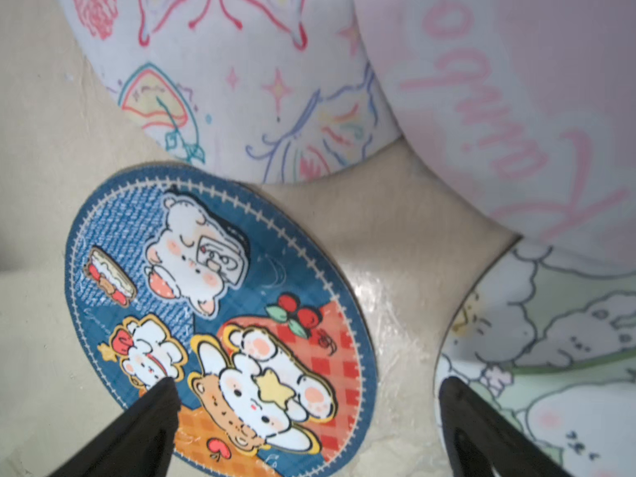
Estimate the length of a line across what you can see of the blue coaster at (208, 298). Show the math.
Physical size ≈ 17.9 cm
Edges: (83, 206), (359, 446)
Size in pixels = sqrt((359 - 83)^2 + (446 - 206)^2) = 366 px
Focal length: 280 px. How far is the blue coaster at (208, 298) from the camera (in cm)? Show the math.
Depth = focal length * physical size / size in pixels = 280 * 17.9 / 366 = 13.7 cm
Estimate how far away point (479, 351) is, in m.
0.105
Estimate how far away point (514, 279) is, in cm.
9.4
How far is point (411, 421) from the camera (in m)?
0.124
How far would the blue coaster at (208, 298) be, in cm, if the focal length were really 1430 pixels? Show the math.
Depth = focal length * physical size / size in pixels = 1430 * 17.9 / 366 = 69.9 cm
